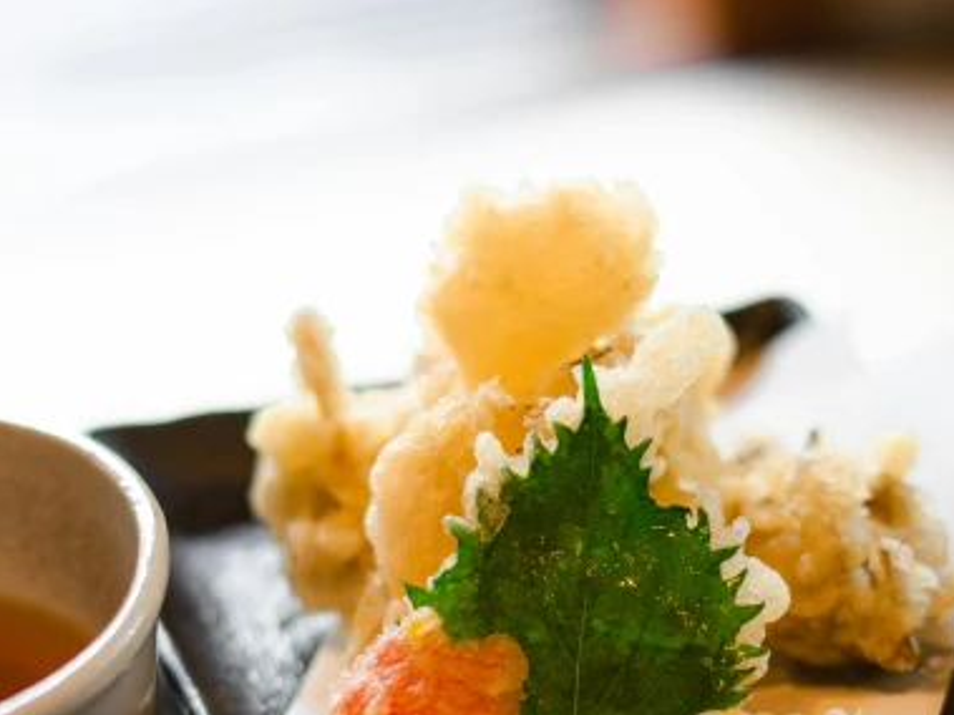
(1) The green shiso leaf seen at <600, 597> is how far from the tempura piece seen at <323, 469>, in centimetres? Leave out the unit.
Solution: 9.5
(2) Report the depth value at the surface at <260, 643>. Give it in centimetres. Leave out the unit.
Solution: 63.4
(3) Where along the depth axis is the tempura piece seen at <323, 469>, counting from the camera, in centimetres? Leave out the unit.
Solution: 63.4
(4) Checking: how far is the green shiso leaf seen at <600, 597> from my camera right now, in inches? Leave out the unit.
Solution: 22.0
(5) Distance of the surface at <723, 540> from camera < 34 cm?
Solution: No
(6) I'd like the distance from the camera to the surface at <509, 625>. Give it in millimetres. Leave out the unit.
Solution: 560
